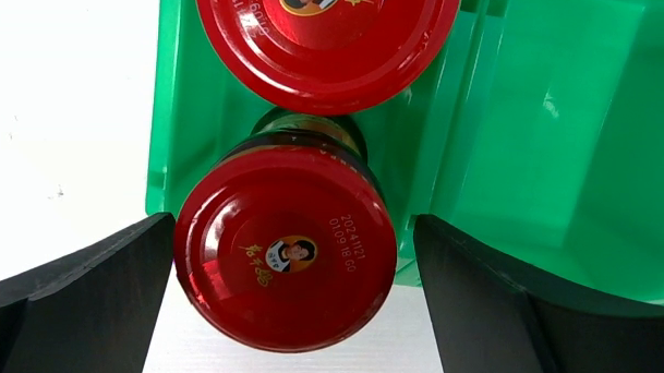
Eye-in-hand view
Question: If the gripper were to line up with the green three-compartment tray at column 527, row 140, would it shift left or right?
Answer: right

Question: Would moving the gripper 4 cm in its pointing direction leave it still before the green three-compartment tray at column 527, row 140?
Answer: yes

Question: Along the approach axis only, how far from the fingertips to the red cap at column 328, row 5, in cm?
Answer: approx. 1.5 cm

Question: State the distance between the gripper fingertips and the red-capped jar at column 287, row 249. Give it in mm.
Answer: approx. 28 mm

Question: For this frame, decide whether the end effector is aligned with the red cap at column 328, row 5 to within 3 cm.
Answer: no

